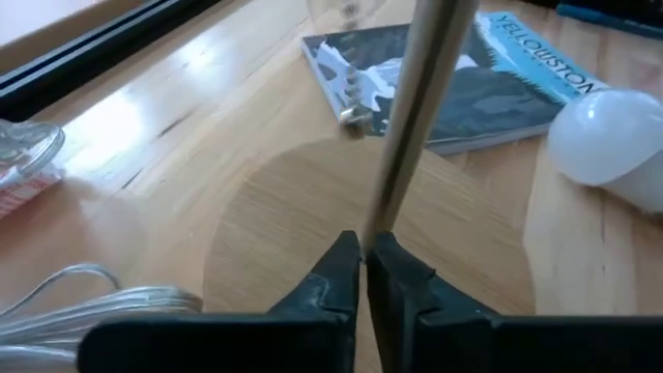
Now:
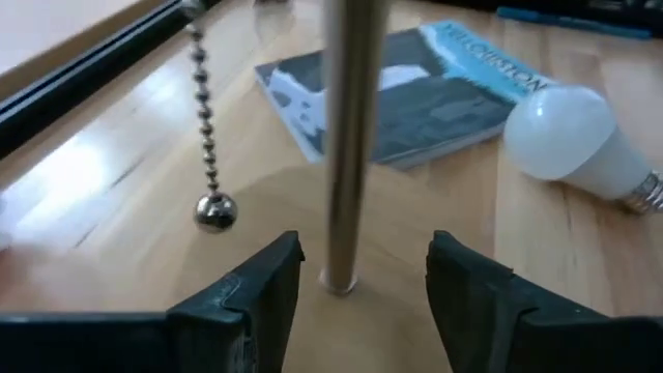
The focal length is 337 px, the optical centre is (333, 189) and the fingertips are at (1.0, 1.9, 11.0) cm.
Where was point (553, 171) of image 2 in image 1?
[593, 177]
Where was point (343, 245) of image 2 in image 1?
[385, 225]
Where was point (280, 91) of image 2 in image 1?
[326, 65]
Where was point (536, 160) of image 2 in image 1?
[577, 163]
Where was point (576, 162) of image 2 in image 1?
[619, 171]
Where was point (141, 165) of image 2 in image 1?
[187, 118]
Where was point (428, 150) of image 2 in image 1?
[468, 140]
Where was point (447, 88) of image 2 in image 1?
[494, 81]
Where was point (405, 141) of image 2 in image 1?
[446, 128]
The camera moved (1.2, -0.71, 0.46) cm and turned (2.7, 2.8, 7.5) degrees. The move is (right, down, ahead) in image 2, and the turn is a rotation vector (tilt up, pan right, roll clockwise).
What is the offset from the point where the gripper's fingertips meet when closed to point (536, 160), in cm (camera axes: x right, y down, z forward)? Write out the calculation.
Same point in image 1: (577, 163)
Lens distortion: small, but the parallax is too slight for a reliable depth
Depth by eye ≈ 19.9 cm
Right of the camera = (x − centre x) × depth ÷ focal length = (536 − 333) × 19.9 ÷ 337 = 12.0 cm
Down from the camera = (y − centre y) × depth ÷ focal length = (160 − 189) × 19.9 ÷ 337 = -1.7 cm
Offset = (right, down, depth) − fingertips = (12.0, -1.7, 19.9) − (1.0, 1.9, 11.0) = (11.0, -3.6, 8.9) cm
Would the fingertips close on that exact spot? no
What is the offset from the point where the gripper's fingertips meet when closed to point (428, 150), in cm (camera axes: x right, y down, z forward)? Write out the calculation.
Same point in image 1: (468, 140)
Lens distortion: small, but the parallax is too slight for a reliable depth
Depth by eye ≈ 23.0 cm
Right of the camera = (x − centre x) × depth ÷ focal length = (428 − 333) × 23.0 ÷ 337 = 6.5 cm
Down from the camera = (y − centre y) × depth ÷ focal length = (150 − 189) × 23.0 ÷ 337 = -2.7 cm
Offset = (right, down, depth) − fingertips = (6.5, -2.7, 23.0) − (1.0, 1.9, 11.0) = (5.5, -4.6, 12.0) cm
Would the fingertips close on that exact spot? no
